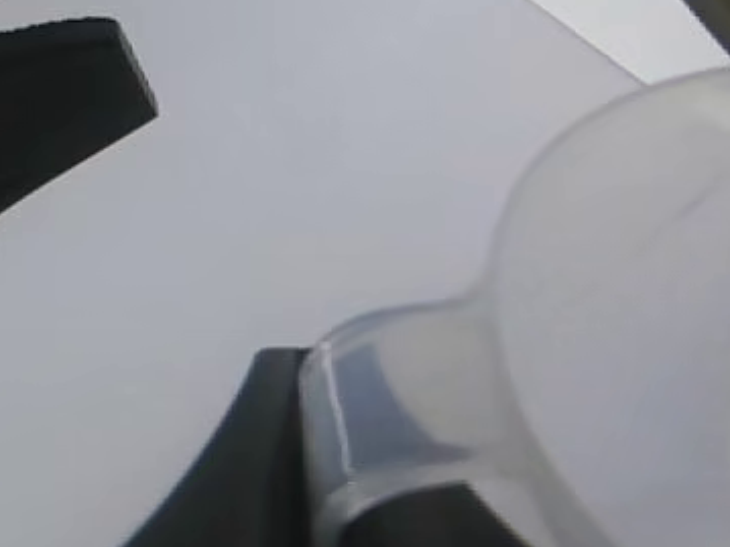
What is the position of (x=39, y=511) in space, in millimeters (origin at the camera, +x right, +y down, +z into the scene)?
(-136, 99, 447)

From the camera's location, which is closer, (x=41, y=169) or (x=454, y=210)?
(x=41, y=169)

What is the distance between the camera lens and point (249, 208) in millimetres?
501

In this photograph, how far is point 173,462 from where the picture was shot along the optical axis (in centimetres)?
44.2

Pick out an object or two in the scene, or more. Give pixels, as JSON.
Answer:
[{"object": "scoop", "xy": [621, 285]}]

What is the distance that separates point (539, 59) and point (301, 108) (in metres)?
0.120

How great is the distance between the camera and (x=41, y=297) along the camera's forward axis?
0.506 metres

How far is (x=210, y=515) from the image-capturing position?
0.279ft

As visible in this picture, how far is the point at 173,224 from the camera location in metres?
0.507

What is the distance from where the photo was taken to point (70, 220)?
1.723 feet

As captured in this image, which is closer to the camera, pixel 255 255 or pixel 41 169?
pixel 41 169

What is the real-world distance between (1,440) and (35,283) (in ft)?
0.261

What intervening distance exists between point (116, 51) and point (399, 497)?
10.7cm

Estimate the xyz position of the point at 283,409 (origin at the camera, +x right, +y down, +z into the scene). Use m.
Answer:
(-0.008, 0.013, 0.103)

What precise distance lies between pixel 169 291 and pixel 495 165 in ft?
0.527

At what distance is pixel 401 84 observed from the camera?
0.517m

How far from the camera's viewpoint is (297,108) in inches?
20.73

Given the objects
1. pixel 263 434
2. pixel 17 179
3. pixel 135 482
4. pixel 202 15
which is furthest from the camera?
pixel 202 15
